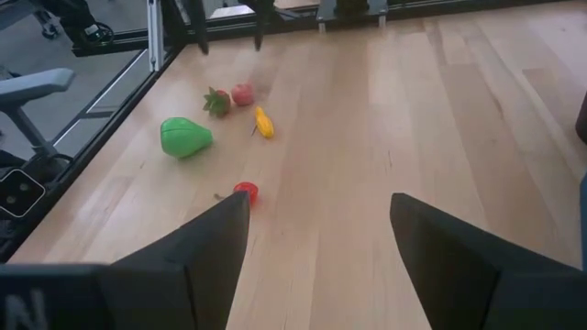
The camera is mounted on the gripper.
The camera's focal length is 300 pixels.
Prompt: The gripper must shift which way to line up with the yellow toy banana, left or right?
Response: Should be left.

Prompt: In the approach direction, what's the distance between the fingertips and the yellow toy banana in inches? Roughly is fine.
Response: 11 inches ahead.

